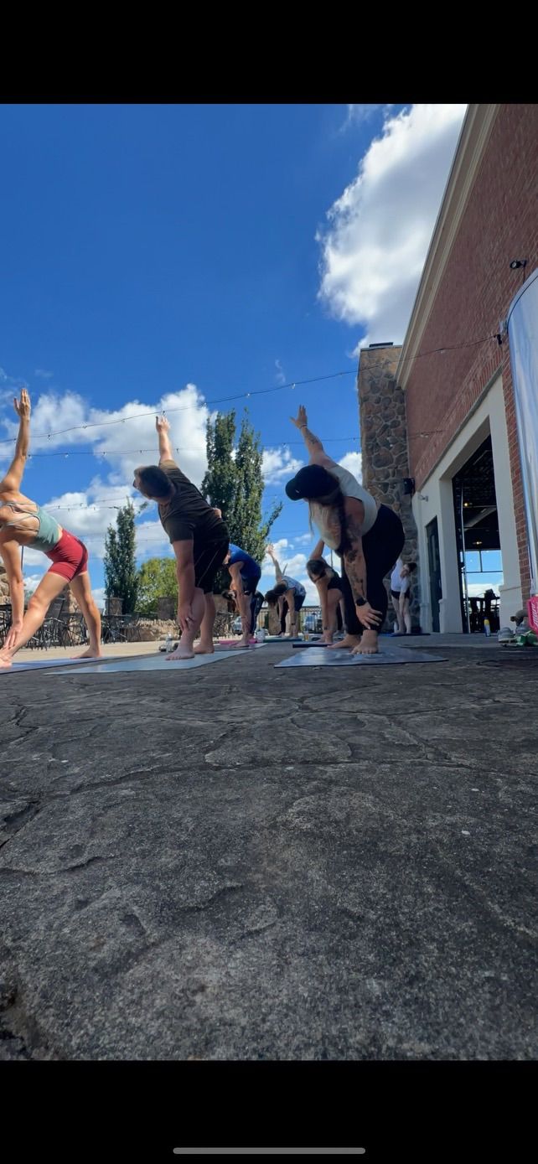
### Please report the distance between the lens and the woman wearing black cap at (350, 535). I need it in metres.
4.36

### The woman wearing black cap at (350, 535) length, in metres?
1.79

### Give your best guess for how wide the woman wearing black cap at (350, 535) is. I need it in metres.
0.54

